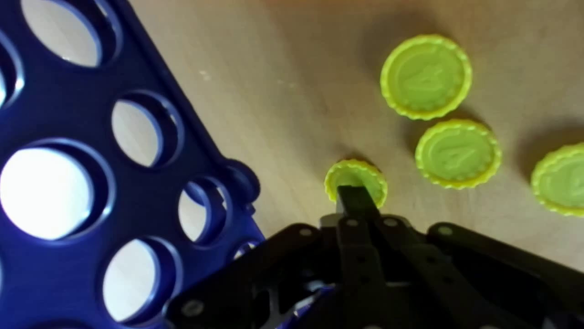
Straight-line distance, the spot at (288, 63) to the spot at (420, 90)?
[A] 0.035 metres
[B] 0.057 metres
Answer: B
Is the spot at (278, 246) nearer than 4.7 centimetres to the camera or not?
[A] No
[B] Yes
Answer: A
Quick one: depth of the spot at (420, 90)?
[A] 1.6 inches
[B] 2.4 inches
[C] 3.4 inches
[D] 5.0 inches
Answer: D
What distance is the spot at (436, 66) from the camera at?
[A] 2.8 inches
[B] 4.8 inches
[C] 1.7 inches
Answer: B
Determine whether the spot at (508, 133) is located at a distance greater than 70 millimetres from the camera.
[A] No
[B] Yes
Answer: B
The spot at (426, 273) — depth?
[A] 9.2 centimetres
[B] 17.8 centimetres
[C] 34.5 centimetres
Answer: A
